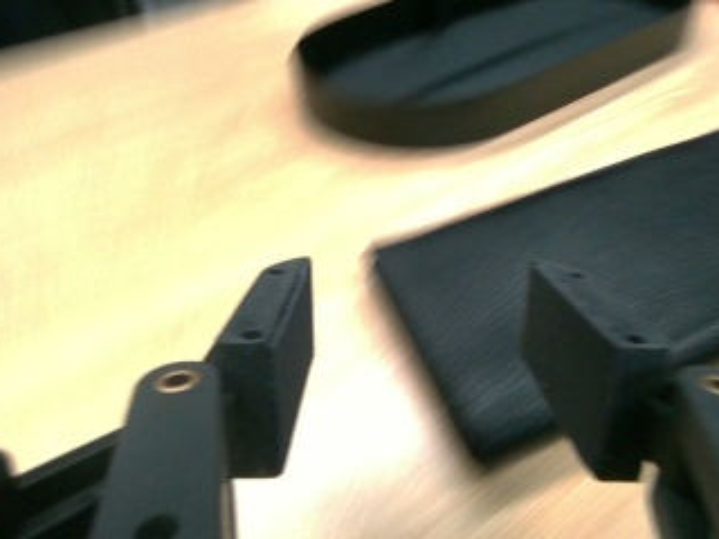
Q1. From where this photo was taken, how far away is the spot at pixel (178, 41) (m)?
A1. The camera is 0.428 m from the spot at pixel (178, 41).

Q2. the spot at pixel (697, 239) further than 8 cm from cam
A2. Yes

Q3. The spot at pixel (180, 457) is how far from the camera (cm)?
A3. Approximately 5.3 cm.

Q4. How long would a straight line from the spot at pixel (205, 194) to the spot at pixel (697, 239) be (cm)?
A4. My estimate is 22.6 cm.

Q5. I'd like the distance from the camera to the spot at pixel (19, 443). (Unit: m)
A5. 0.161 m.

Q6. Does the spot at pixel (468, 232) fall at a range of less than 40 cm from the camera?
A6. Yes

